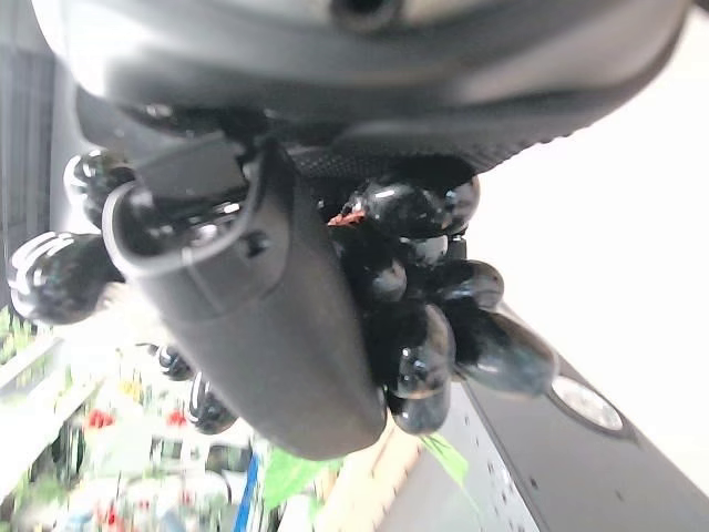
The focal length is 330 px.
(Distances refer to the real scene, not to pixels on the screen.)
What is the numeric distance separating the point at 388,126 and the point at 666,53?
0.146 feet

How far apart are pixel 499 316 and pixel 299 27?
82 mm

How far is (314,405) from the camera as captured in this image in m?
0.073

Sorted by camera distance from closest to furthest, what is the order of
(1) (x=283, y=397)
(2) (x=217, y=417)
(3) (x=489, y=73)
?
1. (3) (x=489, y=73)
2. (1) (x=283, y=397)
3. (2) (x=217, y=417)

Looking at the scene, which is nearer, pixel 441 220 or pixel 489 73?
pixel 489 73

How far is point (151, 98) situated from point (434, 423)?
0.313 ft

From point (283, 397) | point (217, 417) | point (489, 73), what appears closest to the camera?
point (489, 73)

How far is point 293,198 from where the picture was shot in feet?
0.187

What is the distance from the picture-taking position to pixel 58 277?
68mm

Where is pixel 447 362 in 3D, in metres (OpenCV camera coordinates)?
(0.022, 0.021, 0.078)

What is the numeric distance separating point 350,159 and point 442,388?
59mm

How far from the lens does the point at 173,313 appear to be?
2.09 inches

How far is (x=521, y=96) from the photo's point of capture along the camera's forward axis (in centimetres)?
5.1

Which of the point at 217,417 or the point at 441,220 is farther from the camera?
the point at 217,417

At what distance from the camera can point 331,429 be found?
0.080 metres

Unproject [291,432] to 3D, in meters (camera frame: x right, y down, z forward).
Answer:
(-0.014, 0.037, 0.077)

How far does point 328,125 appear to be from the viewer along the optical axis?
5.4 centimetres

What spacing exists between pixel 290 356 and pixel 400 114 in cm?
4.6

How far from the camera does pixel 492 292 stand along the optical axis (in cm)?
9.8

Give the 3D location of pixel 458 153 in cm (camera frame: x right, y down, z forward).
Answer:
(2.1, -2.4, 6.8)

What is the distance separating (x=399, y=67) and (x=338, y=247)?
0.046 meters

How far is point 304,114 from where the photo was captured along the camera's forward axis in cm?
5.1
